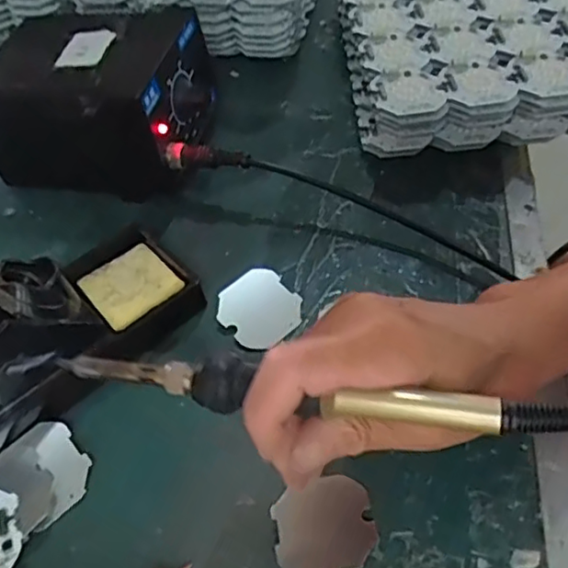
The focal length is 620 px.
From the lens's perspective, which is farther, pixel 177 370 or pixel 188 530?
pixel 188 530

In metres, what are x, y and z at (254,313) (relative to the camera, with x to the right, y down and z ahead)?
(-0.018, 0.018, 0.375)

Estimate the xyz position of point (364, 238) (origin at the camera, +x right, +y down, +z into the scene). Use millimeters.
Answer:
(53, -30, 412)

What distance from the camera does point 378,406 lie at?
23.1cm

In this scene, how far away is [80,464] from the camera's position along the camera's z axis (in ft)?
1.064

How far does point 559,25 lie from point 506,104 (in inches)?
3.68

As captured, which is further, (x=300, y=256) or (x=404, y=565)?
(x=300, y=256)

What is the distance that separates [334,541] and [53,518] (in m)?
0.144

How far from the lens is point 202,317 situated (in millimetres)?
378

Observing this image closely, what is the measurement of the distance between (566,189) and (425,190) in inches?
43.24

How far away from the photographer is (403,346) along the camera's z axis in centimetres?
22.9

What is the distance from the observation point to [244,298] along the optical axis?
0.379 meters

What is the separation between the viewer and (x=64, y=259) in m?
0.412

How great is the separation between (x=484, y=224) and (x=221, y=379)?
24.8cm

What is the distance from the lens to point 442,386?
23.2 centimetres

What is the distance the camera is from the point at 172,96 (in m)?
0.424

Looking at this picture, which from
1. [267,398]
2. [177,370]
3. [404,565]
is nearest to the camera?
[267,398]

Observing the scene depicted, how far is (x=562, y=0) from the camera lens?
469mm

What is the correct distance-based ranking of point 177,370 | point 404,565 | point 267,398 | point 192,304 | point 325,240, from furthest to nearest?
point 325,240, point 192,304, point 404,565, point 177,370, point 267,398

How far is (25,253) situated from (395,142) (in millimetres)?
269

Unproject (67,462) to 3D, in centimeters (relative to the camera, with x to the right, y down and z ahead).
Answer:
(-11.2, 9.2, 32.4)

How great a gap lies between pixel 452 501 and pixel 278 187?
241mm

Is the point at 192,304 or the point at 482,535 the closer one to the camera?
the point at 482,535
